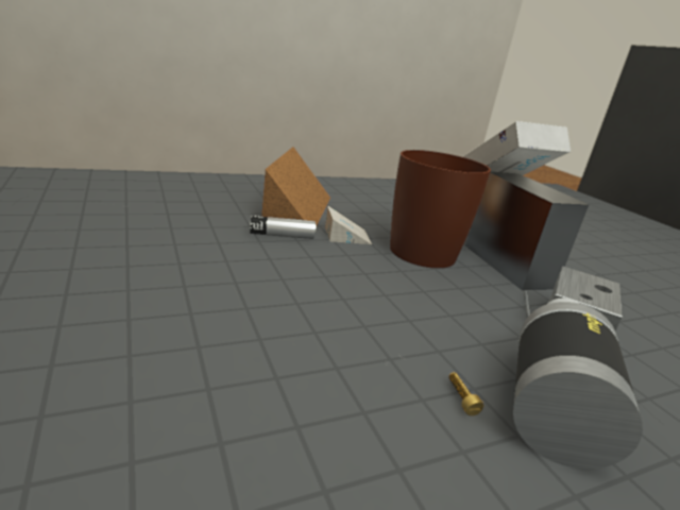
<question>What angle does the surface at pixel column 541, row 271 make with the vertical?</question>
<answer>0 deg</answer>
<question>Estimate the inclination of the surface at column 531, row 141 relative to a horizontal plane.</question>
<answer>55 deg</answer>
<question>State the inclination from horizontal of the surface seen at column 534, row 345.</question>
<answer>58 deg</answer>
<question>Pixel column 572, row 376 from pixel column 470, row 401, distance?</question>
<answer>6 centimeters</answer>
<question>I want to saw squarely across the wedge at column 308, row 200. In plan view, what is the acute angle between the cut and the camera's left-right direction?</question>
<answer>3 deg</answer>
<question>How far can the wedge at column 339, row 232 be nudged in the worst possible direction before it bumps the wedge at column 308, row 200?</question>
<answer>1 centimeter</answer>
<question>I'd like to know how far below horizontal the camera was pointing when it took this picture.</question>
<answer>24 deg</answer>
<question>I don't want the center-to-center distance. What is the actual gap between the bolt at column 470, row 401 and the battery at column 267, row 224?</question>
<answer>22 centimeters</answer>
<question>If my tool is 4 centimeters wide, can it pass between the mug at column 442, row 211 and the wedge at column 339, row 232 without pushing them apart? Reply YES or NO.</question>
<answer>NO</answer>
